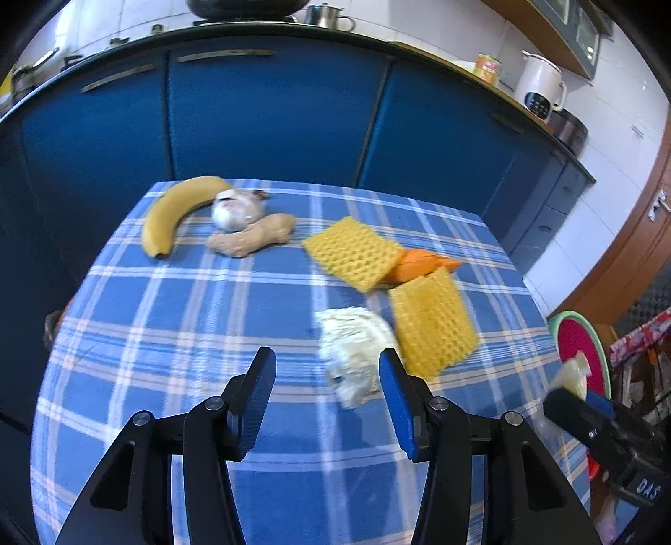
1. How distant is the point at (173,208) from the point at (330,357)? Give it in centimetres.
approx. 22.7 centimetres
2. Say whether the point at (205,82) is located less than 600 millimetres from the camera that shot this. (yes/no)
yes
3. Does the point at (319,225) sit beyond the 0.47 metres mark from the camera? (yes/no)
no
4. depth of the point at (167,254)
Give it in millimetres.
approx. 222 millimetres
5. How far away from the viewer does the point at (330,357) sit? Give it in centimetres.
approx. 15.3 centimetres
